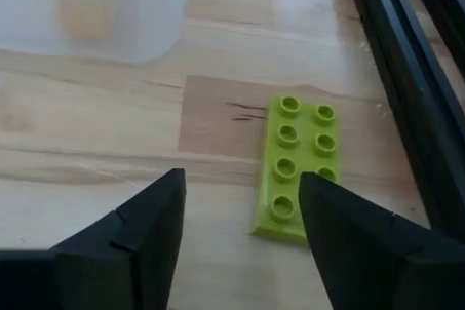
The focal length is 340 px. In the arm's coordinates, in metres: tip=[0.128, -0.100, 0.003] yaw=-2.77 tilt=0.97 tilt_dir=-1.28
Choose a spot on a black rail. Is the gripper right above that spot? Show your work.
Black rail: pixel (437, 75)
Going straight down, the gripper lands at: (232, 207)
Gap right in the picture ≈ 0.096 m
Gap up in the picture ≈ 0.061 m
Picture right, in the arm's axes = (cos(yaw), sin(yaw)) = (cos(-2.77), sin(-2.77)) = (-0.932, -0.363)
Picture up, in the arm's axes = (-sin(yaw), cos(yaw)) = (0.363, -0.932)
Move = gap right * picture right + gap up * picture up = 0.096 * (-0.932, -0.363) + 0.061 * (0.363, -0.932) = (-0.067, -0.092) m
Goal = tip + move = (0.128, -0.100) + (-0.067, -0.092) = (0.061, -0.192) m
Length of the move = sqrt((-0.067)^2 + (-0.092)^2) = 0.114 m
Lined up (within 0.02 m)? 0.114 >= 0.02, so no
